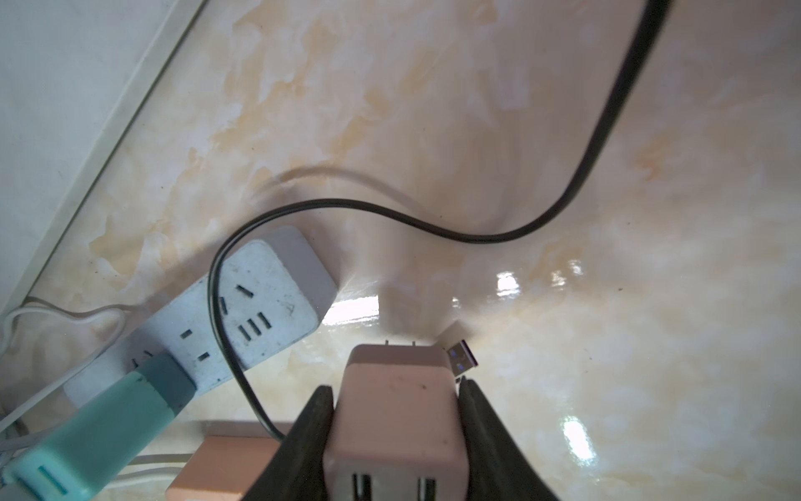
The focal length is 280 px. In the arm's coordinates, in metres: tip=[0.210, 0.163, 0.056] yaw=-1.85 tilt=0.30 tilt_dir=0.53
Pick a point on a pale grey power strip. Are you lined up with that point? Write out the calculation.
Pale grey power strip: pixel (276, 284)
Going straight down, the gripper lands at: (394, 405)
Error right in the image ≈ -0.056 m
Error up in the image ≈ 0.026 m
Image right, in the arm's axes = (cos(yaw), sin(yaw)) = (cos(-1.85), sin(-1.85)) = (-0.276, -0.961)
Image up, in the arm's axes = (-sin(yaw), cos(yaw)) = (0.961, -0.276)
Move = error right × image right + error up × image up = -0.056 × (-0.276, -0.961) + 0.026 × (0.961, -0.276) = (0.040, 0.047) m
New position = tip + move = (0.210, 0.163) + (0.040, 0.047) = (0.250, 0.210) m
Length of the move = √(0.040² + 0.047²) = 0.062 m
Lined up (within 0.02 m)? 0.062 ≥ 0.02, so no
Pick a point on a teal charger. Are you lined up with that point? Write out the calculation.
Teal charger: pixel (65, 470)
Going straight down, the gripper lands at: (394, 405)
Error right in the image ≈ -0.112 m
Error up in the image ≈ -0.025 m
Image right, in the arm's axes = (cos(yaw), sin(yaw)) = (cos(-1.85), sin(-1.85)) = (-0.276, -0.961)
Image up, in the arm's axes = (-sin(yaw), cos(yaw)) = (0.961, -0.276)
Move = error right × image right + error up × image up = -0.112 × (-0.276, -0.961) + (-0.025) × (0.961, -0.276) = (0.007, 0.115) m
New position = tip + move = (0.210, 0.163) + (0.007, 0.115) = (0.217, 0.278) m
Length of the move = √(0.007² + 0.115²) = 0.115 m
Lined up (within 0.02 m)? 0.115 ≥ 0.02, so no
